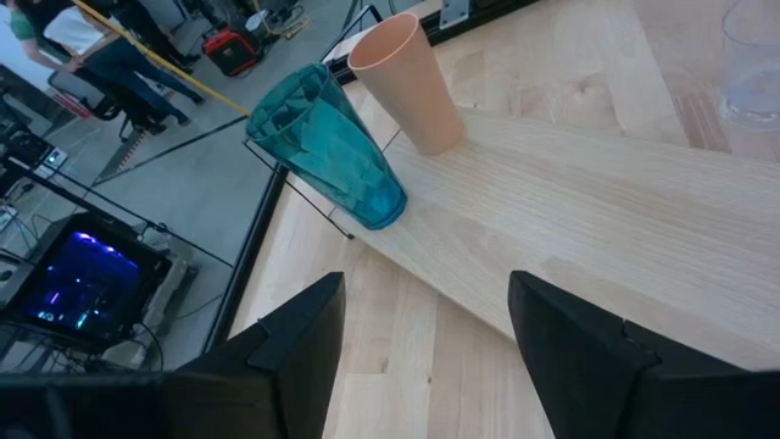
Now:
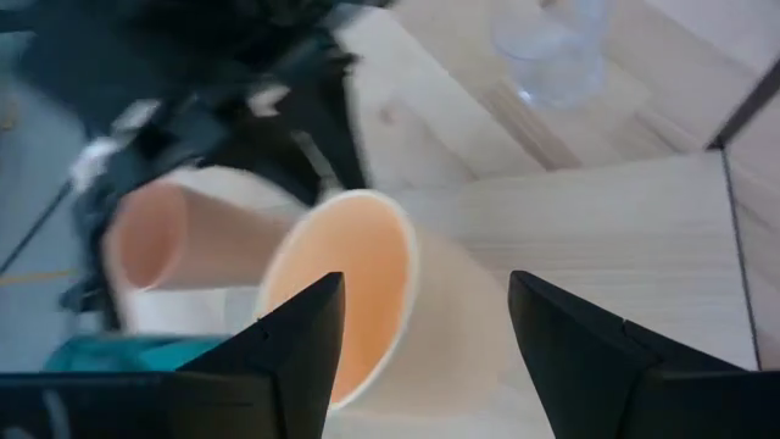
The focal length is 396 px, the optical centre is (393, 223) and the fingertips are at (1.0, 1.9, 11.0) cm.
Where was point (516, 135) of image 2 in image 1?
[689, 133]
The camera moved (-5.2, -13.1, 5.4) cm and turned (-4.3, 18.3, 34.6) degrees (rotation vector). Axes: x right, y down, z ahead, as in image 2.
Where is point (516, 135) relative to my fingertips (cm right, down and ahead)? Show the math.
Match in image 1: (689, 133)
Lens distortion: small
With the camera's turn undone = (689, 133) rotated by (4.3, -18.3, -34.6) degrees = (442, 14)
Shift in y = 14 - 135 = -121 px
Pixels from centre = 14 - 223 = -209 px
Depth = (focal length × move down - pixels from centre × move ahead) / shift = (396 × (-13.1) - (-209) × 5.4) / (-121) = (-5187.6 - (-1128.6)) / (-121) = -4059 / (-121) = 33.5 cm
Right of the camera = (x - centre x) × depth / focal length = (516 - 393) × 33.5 / 396 = 10.4 cm
Down from the camera = (y - centre y) × depth / focal length = (135 - 223) × 33.5 / 396 = -7.4 cm
From the fingertips = (right, down, depth) - fingertips = (10.4, -7.4, 33.5) - (1.0, 1.9, 11.0) = (9.4, -9.3, 22.5) cm
Would the fingertips close on that exact spot? no
